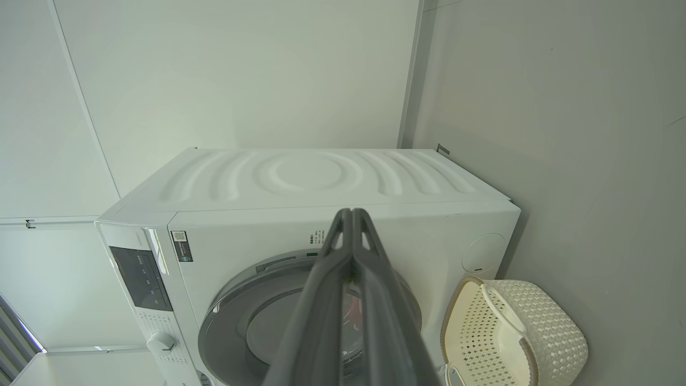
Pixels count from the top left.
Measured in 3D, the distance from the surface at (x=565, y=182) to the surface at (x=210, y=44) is 958 mm.
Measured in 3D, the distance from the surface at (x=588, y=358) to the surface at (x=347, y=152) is 725 mm.
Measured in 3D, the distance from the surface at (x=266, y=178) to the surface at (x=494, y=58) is 614 mm.
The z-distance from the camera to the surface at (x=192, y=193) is 508 mm.
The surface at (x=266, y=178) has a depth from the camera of 607 mm.
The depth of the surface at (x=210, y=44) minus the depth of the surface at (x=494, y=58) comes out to 152 mm.
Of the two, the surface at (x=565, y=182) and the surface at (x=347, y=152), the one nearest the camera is the surface at (x=565, y=182).
